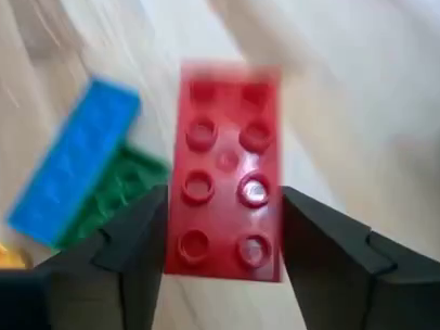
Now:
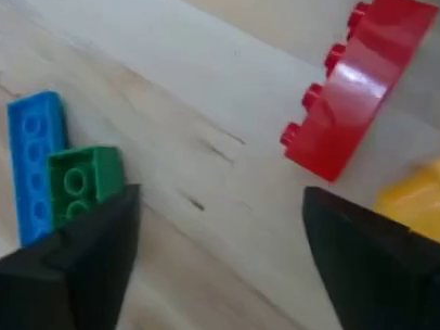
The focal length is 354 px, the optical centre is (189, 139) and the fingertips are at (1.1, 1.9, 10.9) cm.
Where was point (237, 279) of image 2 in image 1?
out of view
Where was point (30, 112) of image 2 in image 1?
[107, 96]
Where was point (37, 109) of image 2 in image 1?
[115, 98]
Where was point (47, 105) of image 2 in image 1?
[127, 102]
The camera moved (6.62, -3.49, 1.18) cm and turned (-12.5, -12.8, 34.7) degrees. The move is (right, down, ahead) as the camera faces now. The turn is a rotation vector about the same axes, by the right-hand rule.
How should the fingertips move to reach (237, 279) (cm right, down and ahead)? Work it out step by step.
In image 1: out of view, so can't triangulate
Estimated depth ≈ 16.0 cm
Right of the camera = (x - centre x) * depth / focal length = (237 - 189) * 16.0 / 354 = 2.2 cm
Down from the camera = (y - centre y) * depth / focal length = (279 - 139) * 16.0 / 354 = 6.3 cm
From the fingertips = (right, down, depth) - fingertips = (2.2, 6.3, 16.0) - (1.1, 1.9, 10.9) = (1.1, 4.4, 5.1) cm
Is that point where the fingertips would close? no
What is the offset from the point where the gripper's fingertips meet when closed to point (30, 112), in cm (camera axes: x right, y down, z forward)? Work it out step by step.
In image 1: (107, 96)
Lens distortion: small
Without the rotation = (107, 96) rotated by (12.5, 12.8, -34.7) degrees = (149, 54)
Disparity in x = 149 - 30 = 119 px
Pixels from centre = 149 - 189 = -40 px
Depth = (focal length * move right - pixels from centre * move ahead) / disparity = (354 * 6.62 - (-40) * 1.18) / 119 = (2343.48 - (-47.2)) / 119 = 2390.68 / 119 = 20.1 cm
Right of the camera = (x - centre x) * depth / focal length = (30 - 189) * 20.1 / 354 = -9.0 cm
Down from the camera = (y - centre y) * depth / focal length = (112 - 139) * 20.1 / 354 = -1.5 cm
From the fingertips = (right, down, depth) - fingertips = (-9.0, -1.5, 20.1) - (1.1, 1.9, 10.9) = (-10.1, -3.4, 9.2) cm
Is that point where the fingertips would close? no
